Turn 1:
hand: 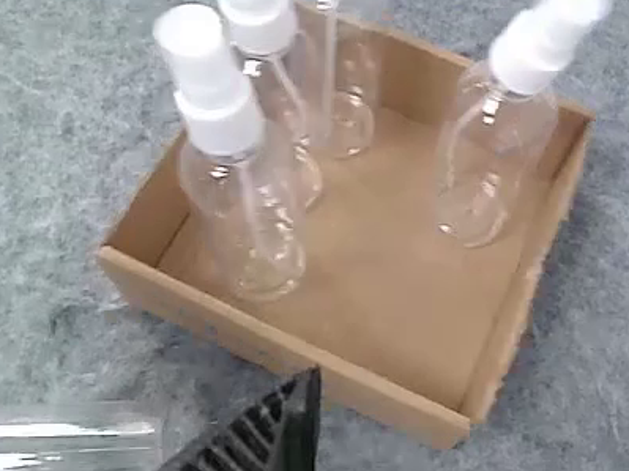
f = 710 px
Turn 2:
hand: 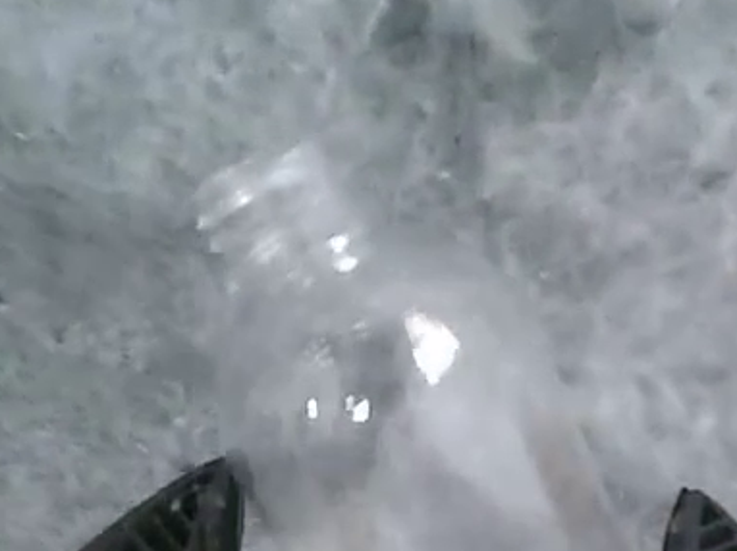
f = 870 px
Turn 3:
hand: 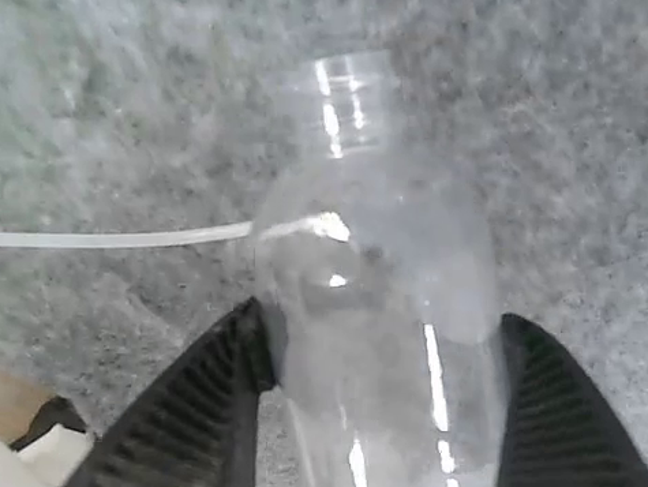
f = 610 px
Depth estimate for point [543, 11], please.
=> Approximately 12.9 cm.
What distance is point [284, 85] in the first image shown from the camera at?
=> I'd say 27.6 cm.
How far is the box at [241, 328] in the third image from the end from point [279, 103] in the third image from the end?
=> Looks like 8.9 cm.
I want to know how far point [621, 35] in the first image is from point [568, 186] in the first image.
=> Best guess: 16.0 cm.
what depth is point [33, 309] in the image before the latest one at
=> Roughly 12.6 cm.
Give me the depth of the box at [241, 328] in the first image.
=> Maybe 26.4 cm.
